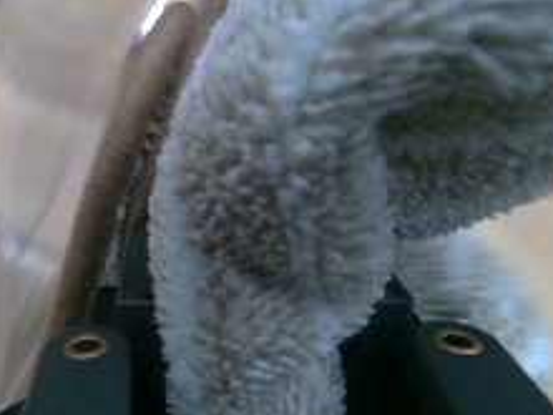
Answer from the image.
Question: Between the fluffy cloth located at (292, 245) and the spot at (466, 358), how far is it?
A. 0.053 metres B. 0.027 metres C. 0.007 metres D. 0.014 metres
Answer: B.

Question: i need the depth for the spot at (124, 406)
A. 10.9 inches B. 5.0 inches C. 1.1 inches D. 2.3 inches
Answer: D.

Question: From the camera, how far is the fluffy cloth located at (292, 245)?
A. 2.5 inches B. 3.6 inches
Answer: A.

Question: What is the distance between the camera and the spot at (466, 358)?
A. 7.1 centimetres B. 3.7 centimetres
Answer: A.

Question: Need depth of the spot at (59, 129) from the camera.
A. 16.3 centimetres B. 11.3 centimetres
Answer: A.

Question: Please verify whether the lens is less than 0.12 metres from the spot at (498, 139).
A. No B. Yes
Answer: B.

